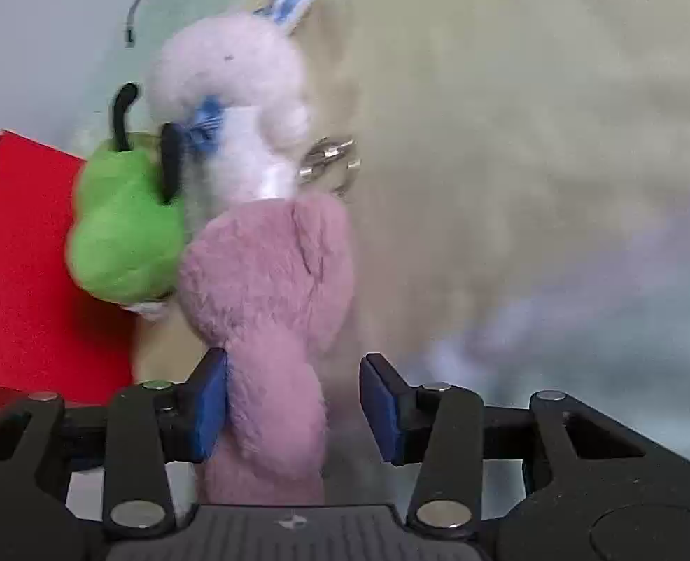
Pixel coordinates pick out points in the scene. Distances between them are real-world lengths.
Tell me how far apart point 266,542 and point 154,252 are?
187 mm

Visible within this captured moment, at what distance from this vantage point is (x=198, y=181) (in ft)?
0.699

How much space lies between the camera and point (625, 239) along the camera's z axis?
12.1cm

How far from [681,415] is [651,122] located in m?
0.076

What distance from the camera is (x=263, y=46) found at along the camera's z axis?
21.2 cm

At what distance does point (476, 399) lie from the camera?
9.5 cm

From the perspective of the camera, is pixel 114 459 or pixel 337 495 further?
pixel 337 495

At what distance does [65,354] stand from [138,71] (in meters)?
0.365

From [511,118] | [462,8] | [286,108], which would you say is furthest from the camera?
[286,108]

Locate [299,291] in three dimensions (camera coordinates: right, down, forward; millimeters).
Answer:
(-12, 3, 144)

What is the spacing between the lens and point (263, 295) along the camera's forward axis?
0.464 feet

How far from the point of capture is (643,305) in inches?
4.48

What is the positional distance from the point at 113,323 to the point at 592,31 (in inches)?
12.70

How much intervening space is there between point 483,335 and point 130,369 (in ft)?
0.846

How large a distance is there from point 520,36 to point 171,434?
0.160 m

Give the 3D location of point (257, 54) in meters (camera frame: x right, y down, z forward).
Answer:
(-0.037, -0.098, 0.210)

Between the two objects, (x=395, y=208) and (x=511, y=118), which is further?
(x=395, y=208)

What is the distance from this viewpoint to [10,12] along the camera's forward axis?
0.567 m

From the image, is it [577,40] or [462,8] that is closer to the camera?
[577,40]

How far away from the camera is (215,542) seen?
5.2cm

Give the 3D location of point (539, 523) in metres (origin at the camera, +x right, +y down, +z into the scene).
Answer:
(0.025, 0.030, 0.057)

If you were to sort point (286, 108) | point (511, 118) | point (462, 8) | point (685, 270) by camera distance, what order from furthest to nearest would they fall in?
1. point (286, 108)
2. point (462, 8)
3. point (511, 118)
4. point (685, 270)

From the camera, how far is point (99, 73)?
699 millimetres
